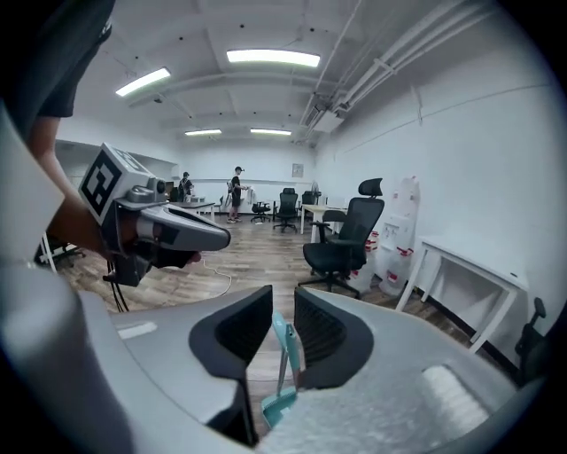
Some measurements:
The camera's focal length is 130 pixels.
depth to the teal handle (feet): 0.9
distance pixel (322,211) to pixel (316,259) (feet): 4.5
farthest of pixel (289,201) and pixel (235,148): pixel (235,148)
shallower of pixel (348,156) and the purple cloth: purple cloth not found
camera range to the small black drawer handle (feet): no small black drawer handle visible
